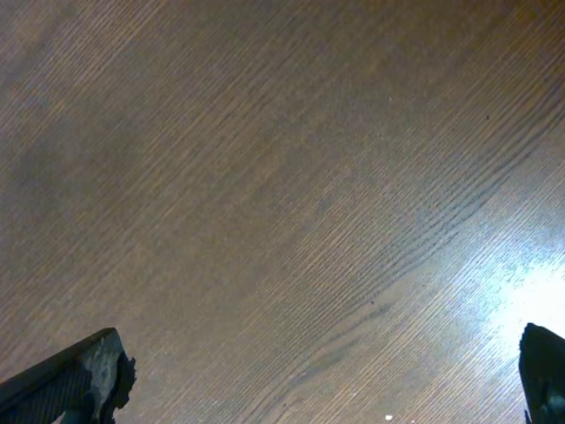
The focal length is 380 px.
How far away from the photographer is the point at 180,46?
0.288 m

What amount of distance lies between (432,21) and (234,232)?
8.64 inches

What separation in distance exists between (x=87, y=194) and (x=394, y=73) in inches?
9.72

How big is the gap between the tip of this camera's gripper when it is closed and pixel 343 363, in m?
0.212

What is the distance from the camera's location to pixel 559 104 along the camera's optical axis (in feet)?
0.919

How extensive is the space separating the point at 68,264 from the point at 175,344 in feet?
0.324

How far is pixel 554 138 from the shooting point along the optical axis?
0.920ft

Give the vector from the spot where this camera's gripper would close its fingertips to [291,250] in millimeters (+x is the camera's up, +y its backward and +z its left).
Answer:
(6, -192, -1)

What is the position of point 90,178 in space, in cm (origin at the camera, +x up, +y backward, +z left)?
(2.5, -29.1, 14.2)

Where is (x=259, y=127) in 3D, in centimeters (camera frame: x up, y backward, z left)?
(6.3, -28.7, 1.7)

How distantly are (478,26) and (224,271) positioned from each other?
269 millimetres

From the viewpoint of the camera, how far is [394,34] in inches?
11.15

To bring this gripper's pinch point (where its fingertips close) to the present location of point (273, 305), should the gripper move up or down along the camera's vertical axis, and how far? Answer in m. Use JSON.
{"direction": "down", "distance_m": 0.036}

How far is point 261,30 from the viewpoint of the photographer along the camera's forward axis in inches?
11.26

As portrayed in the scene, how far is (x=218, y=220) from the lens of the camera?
0.946 ft

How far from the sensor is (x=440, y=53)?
282 millimetres

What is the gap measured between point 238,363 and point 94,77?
0.781 ft

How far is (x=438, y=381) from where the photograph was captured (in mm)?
285

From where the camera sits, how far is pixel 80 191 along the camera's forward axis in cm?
29.1

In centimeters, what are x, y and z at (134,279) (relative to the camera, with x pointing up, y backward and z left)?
(-5.0, -29.1, 10.9)

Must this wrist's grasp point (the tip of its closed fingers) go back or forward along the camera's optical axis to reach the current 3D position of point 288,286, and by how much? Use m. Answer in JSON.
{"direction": "forward", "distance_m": 0.193}

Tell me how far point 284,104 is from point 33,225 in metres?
0.206
